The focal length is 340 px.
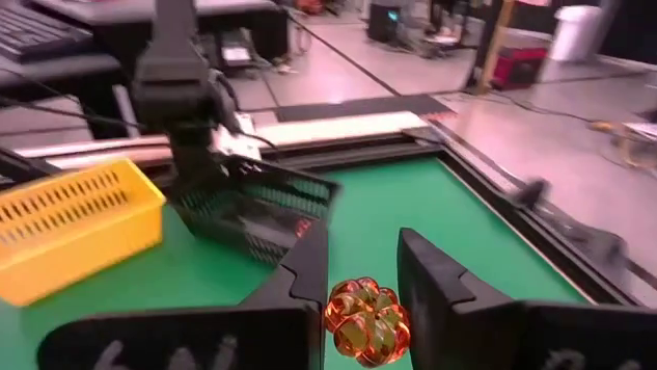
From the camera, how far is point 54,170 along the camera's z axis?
1.246 ft

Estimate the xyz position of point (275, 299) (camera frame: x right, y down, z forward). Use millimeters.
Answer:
(-10, 21, 61)

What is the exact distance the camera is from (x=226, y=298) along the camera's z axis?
1.035 feet

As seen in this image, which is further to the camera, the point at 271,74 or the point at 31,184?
the point at 271,74

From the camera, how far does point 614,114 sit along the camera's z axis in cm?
307.7

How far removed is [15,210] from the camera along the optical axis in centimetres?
33.8

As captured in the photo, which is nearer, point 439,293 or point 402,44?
point 439,293

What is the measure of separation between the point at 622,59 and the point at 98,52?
189.67 inches

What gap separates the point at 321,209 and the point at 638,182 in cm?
276.0

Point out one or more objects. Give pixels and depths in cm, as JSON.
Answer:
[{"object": "black bin", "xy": [255, 210], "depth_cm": 41.3}, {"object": "little orange pumpkin trinket", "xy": [366, 320], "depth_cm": 8.8}, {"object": "yellow bin", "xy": [67, 222], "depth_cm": 37.1}]

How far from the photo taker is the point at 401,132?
1.868 feet

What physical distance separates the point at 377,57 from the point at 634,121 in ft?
8.94

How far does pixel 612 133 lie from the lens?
2.78m

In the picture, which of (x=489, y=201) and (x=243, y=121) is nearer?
(x=489, y=201)

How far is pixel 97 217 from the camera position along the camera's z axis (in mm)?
388

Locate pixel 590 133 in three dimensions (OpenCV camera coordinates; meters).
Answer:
(2.237, -0.439, 2.832)

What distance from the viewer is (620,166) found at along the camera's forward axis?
94.16 inches

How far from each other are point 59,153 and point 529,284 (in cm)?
63.2
